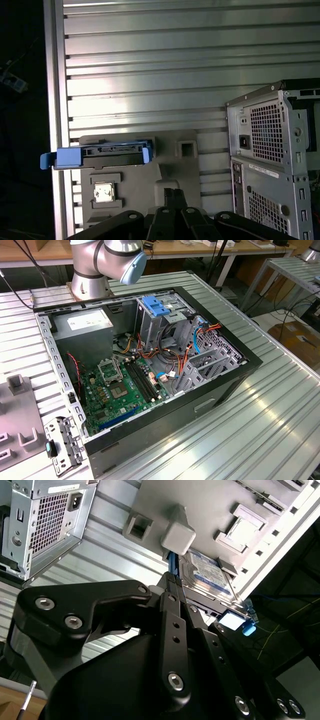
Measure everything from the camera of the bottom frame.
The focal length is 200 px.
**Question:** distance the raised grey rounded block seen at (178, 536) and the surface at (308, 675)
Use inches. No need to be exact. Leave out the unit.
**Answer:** 73

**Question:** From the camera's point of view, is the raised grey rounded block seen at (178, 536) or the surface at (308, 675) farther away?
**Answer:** surface at (308, 675)

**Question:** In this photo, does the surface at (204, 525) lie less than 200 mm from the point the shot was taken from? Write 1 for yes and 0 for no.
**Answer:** 0

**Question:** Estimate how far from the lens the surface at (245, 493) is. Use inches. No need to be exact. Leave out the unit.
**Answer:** 12

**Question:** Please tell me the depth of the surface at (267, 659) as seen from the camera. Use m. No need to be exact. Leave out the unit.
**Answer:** 1.65

